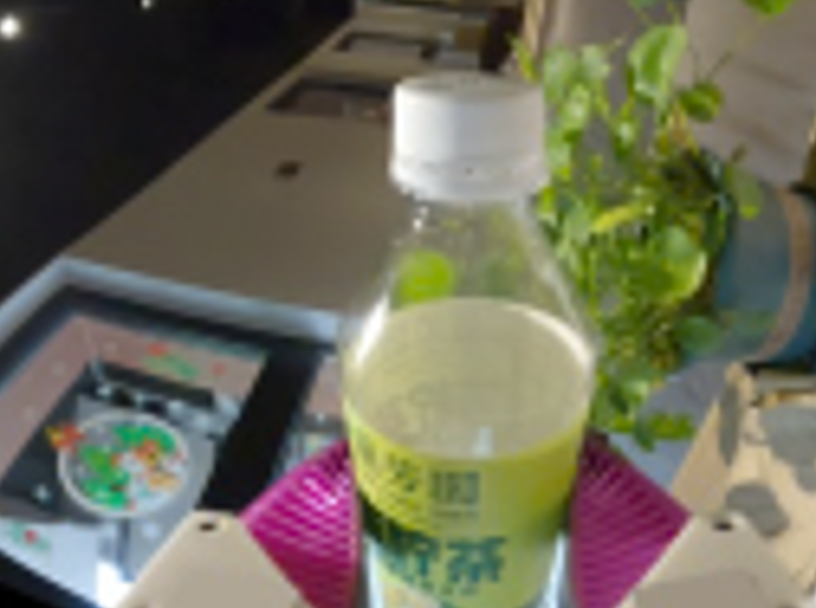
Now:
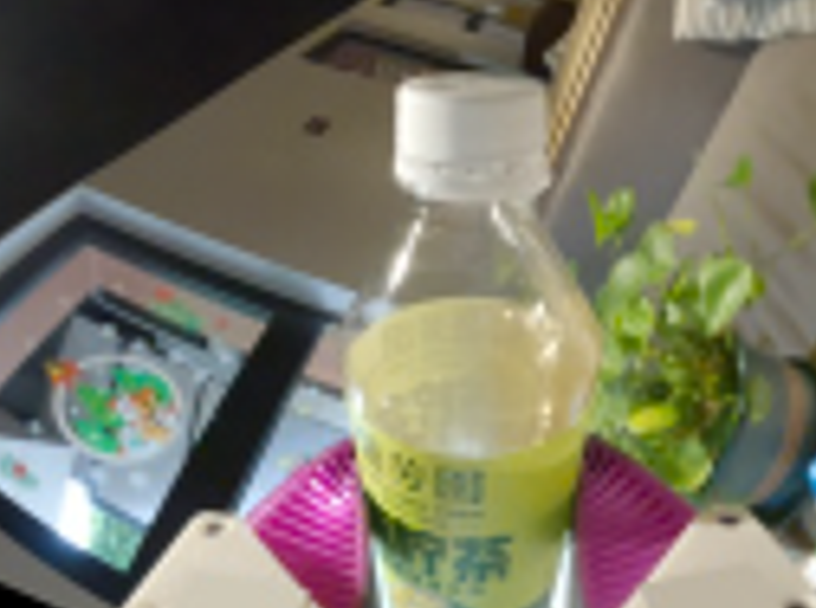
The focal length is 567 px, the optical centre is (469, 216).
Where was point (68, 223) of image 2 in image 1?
[55, 294]
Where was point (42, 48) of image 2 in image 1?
[6, 126]
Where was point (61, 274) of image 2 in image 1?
[54, 345]
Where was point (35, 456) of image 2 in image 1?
[46, 519]
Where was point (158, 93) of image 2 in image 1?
[128, 161]
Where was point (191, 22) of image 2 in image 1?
[149, 88]
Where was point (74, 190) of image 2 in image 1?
[57, 261]
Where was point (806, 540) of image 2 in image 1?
out of view
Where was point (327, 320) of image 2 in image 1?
[322, 350]
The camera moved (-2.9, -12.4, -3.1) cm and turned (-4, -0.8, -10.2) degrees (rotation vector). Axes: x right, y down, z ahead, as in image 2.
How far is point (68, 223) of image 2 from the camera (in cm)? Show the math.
Match in image 1: (55, 294)
Lens distortion: too large to triangulate
Depth by eye ~ 172.1 cm
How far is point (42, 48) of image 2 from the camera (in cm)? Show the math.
Match in image 1: (6, 126)
Lens distortion: too large to triangulate
Depth by eye ~ 159.1 cm
